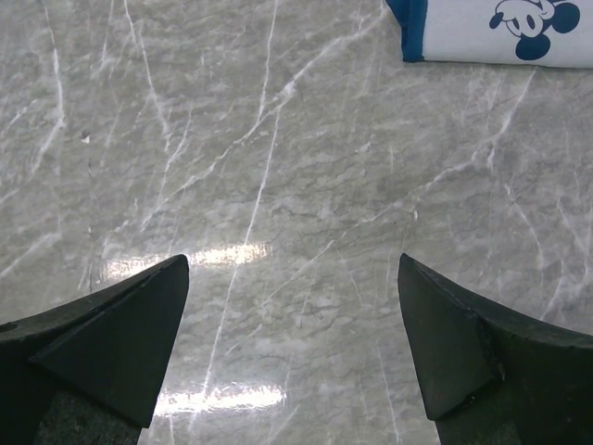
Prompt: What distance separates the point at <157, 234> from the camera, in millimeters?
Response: 377

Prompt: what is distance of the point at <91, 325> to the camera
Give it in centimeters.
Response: 8.4

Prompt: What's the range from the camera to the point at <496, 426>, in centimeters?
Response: 7.6

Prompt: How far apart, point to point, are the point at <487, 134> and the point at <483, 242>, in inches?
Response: 4.2

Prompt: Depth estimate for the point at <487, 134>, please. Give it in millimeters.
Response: 359

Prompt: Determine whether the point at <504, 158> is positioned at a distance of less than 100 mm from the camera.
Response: no

